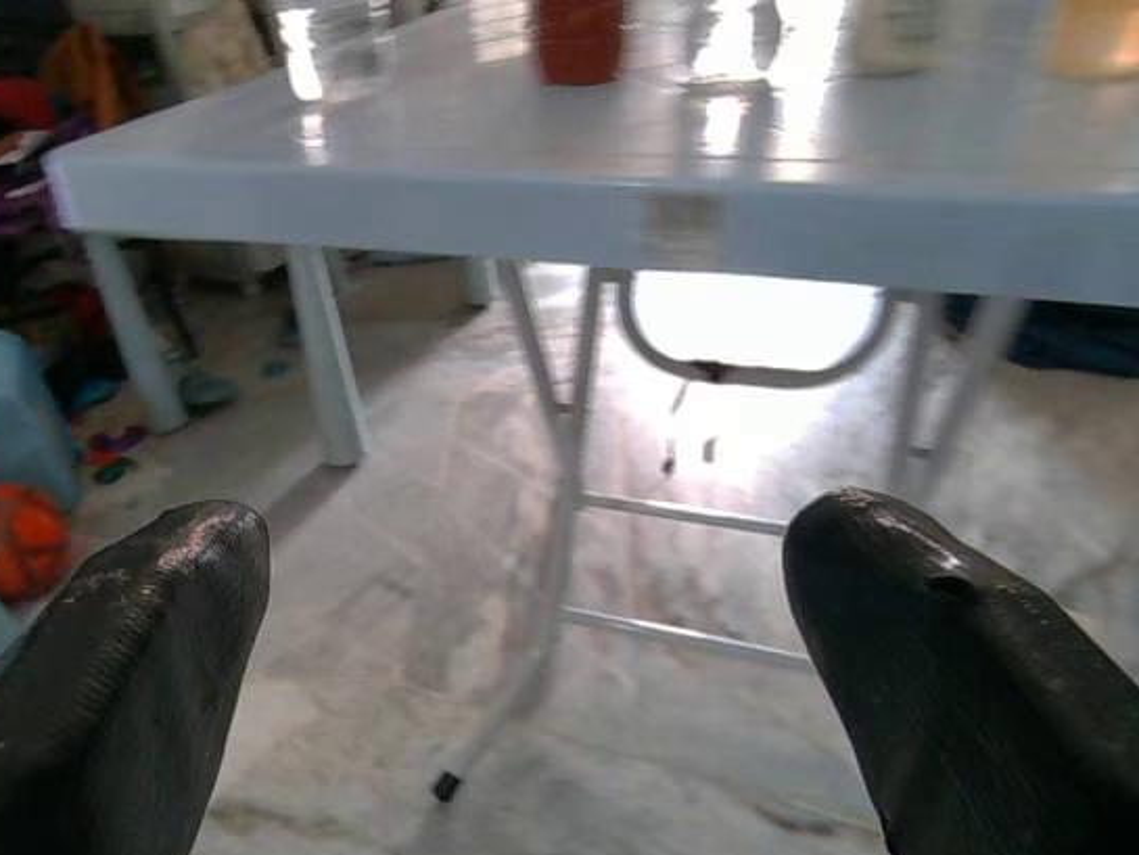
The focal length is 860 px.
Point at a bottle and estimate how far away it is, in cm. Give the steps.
Location: (577, 36)
Endpoints: (536, 43), (621, 43)
Size in pixels = 621 − 536 = 85 px
Physical size ≈ 5.2 cm
Distance = focal length × physical size ÷ size in pixels = 860 × 5.2 ÷ 85 = 52.6 cm
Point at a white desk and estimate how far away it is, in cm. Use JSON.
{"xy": [640, 197], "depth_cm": 37.1}
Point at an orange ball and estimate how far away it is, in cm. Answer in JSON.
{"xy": [5, 536], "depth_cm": 123.8}
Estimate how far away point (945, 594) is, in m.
0.07
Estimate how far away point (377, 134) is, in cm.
46.0
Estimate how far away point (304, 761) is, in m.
1.05
